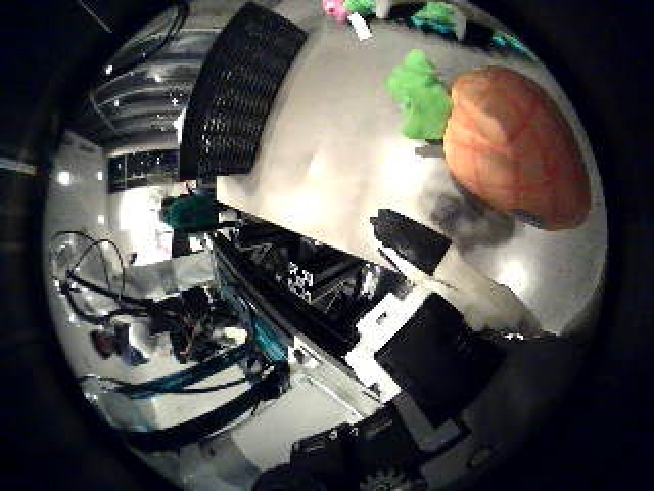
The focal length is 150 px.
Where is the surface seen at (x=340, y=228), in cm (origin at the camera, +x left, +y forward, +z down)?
(-1.7, 16.6, -1.5)

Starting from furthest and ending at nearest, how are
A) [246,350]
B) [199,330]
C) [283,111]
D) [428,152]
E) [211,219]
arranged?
[211,219] > [246,350] > [199,330] > [283,111] > [428,152]

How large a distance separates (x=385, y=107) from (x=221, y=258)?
0.431 m

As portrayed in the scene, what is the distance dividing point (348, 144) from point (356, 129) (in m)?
0.017

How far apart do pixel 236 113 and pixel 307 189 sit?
0.598 feet

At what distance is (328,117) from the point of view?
147 millimetres

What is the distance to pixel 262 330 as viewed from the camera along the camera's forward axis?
246mm

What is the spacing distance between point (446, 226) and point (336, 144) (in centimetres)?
13.5

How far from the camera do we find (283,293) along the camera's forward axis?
22.3cm

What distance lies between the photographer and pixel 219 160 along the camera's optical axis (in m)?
0.212

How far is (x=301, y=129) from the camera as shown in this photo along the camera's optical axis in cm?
17.6

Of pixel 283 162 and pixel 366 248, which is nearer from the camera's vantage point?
pixel 366 248

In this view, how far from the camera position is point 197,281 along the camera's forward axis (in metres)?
0.346

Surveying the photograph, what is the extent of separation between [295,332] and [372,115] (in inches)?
9.65

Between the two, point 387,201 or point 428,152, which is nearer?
point 428,152

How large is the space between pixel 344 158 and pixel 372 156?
0.032 m

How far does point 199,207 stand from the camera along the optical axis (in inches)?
67.24

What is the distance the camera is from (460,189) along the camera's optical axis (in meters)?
0.087

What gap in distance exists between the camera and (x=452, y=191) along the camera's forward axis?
91mm

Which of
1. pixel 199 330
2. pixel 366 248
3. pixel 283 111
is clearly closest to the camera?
pixel 366 248

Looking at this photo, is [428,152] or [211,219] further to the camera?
[211,219]

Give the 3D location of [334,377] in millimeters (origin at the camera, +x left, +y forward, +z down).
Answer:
(-9, 119, 134)

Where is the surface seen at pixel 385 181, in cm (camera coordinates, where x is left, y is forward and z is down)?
(-5.4, 12.5, -5.4)
